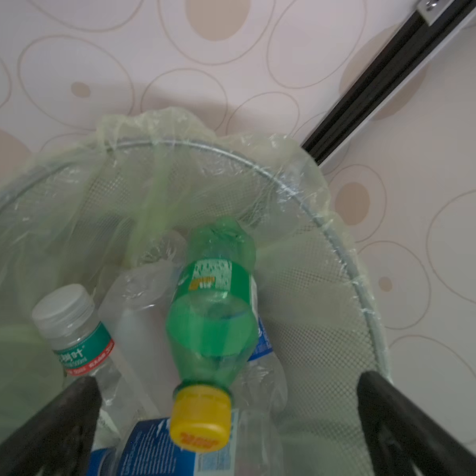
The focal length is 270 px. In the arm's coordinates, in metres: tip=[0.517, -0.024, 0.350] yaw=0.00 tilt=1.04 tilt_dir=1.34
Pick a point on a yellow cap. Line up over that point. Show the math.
Yellow cap: at (201, 417)
Going straight down, the gripper lands at: (186, 393)
Gap right in the picture ≈ 0.006 m
Gap up in the picture ≈ -0.010 m
Picture right, in the arm's axes = (cos(yaw), sin(yaw)) = (cos(0.00), sin(0.00)) = (1.000, 0.000)
Picture up, in the arm's axes = (-sin(yaw), cos(yaw)) = (0.000, 1.000)
Move = gap right · picture right + gap up · picture up = 0.006 · (1.000, 0.000) + (-0.010) · (0.000, 1.000) = (0.006, -0.010) m
New position = tip + move = (0.517, -0.024) + (0.006, -0.010) = (0.523, -0.034) m
Distance to move = √(0.006² + (-0.010)²) = 0.012 m
Lined up before the move (within 0.02 m)? 0.012 < 0.02, so yes
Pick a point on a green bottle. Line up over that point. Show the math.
Green bottle: at (211, 326)
Going straight down, the gripper lands at: (186, 393)
Gap right in the picture ≈ 0.014 m
Gap up in the picture ≈ 0.034 m
Picture right, in the arm's axes = (cos(yaw), sin(yaw)) = (cos(0.00), sin(0.00)) = (1.000, 0.000)
Picture up, in the arm's axes = (-sin(yaw), cos(yaw)) = (0.000, 1.000)
Move = gap right · picture right + gap up · picture up = 0.014 · (1.000, 0.000) + 0.034 · (0.000, 1.000) = (0.014, 0.034) m
New position = tip + move = (0.517, -0.024) + (0.014, 0.034) = (0.531, 0.010) m
Distance to move = √(0.014² + 0.034²) = 0.037 m
Lined up before the move (within 0.02 m)? 0.037 ≥ 0.02, so no
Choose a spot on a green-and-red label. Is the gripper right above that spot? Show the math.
Green-and-red label: at (82, 357)
Going straight down, the gripper lands at: (186, 393)
Gap right in the picture ≈ -0.062 m
Gap up in the picture ≈ 0.026 m
Picture right, in the arm's axes = (cos(yaw), sin(yaw)) = (cos(0.00), sin(0.00)) = (1.000, 0.000)
Picture up, in the arm's axes = (-sin(yaw), cos(yaw)) = (0.000, 1.000)
Move = gap right · picture right + gap up · picture up = -0.062 · (1.000, 0.000) + 0.026 · (0.000, 1.000) = (-0.062, 0.026) m
New position = tip + move = (0.517, -0.024) + (-0.062, 0.026) = (0.455, 0.002) m
Distance to move = √((-0.062)² + 0.026²) = 0.067 m
Lined up (within 0.02 m)? 0.067 ≥ 0.02, so no
